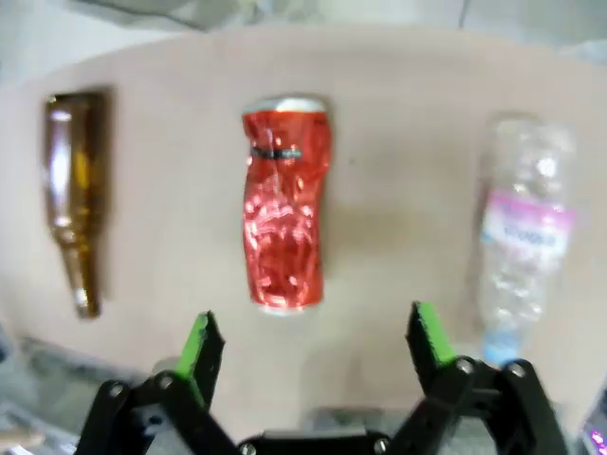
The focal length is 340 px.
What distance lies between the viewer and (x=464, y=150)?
0.21 meters

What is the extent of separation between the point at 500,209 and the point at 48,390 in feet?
1.47

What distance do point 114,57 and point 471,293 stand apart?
0.34 meters

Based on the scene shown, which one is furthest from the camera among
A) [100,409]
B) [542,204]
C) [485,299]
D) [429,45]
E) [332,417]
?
[332,417]

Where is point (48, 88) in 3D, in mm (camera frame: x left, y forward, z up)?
(244, 246, 140)

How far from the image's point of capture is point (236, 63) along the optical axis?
8.70 inches

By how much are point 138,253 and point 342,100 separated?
8.20 inches

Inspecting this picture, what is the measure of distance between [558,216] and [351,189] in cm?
13.9

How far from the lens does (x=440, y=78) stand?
0.20 m

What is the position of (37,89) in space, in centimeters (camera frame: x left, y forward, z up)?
(26.4, 24.8, 14.3)

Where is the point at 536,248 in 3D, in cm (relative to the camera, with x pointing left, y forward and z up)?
(-14.0, 17.6, -0.9)

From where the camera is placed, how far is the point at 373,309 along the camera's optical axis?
259 millimetres

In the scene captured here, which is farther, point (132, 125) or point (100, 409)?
point (132, 125)

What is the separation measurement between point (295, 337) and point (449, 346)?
180 mm

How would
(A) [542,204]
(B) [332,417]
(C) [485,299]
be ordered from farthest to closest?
(B) [332,417]
(C) [485,299]
(A) [542,204]

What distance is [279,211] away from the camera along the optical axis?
199 millimetres

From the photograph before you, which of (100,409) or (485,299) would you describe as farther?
(485,299)

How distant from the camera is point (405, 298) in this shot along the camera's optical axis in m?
0.25

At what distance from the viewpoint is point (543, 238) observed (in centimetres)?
17.2

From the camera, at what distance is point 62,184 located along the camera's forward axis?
215 millimetres

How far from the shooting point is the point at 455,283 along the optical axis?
0.24 metres

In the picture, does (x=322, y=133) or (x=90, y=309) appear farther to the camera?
(x=90, y=309)

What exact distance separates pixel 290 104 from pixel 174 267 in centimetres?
17.0
